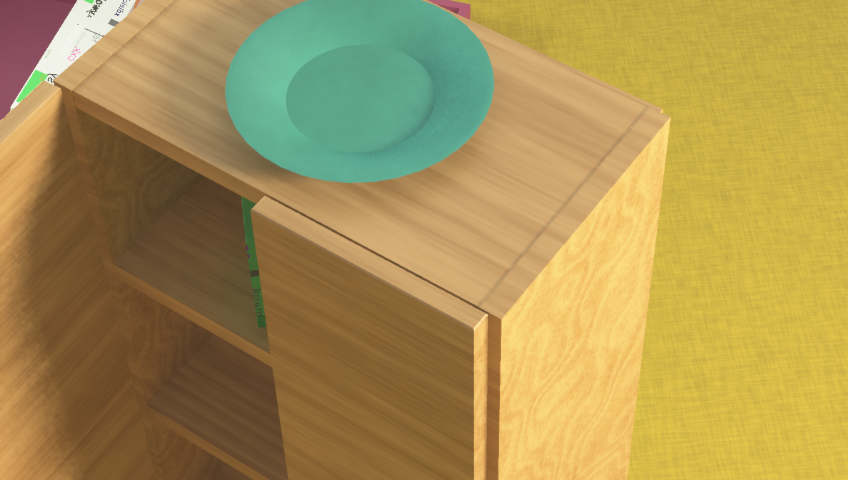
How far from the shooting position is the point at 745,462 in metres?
1.765

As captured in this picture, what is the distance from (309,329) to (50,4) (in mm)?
1191

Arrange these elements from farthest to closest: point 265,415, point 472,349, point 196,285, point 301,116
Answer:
point 265,415
point 196,285
point 301,116
point 472,349

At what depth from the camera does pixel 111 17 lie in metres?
1.935

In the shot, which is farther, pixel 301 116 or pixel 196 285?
pixel 196 285

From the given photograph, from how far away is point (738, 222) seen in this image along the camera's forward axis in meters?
1.960

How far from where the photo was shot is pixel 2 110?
208.5 centimetres

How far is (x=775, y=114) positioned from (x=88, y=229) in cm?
104.7

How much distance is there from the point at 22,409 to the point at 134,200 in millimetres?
162

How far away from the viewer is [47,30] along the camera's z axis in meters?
2.168

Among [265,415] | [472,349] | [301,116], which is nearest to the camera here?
[472,349]

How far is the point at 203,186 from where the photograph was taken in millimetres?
1305

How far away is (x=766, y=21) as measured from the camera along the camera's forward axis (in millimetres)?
2158

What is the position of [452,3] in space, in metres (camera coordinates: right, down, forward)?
(0.031, -0.260, 2.013)

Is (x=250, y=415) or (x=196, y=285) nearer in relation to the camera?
(x=196, y=285)

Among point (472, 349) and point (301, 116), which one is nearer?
point (472, 349)

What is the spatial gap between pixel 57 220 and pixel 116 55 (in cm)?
12.0

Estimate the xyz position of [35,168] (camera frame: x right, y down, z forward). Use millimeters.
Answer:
(-243, -45, 1144)

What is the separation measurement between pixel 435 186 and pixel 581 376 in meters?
0.191

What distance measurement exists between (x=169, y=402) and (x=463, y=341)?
43.5cm

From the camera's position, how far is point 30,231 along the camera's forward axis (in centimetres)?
116.8

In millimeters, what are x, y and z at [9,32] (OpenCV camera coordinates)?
(-491, -246, 2167)

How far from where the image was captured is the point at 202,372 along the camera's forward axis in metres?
1.409
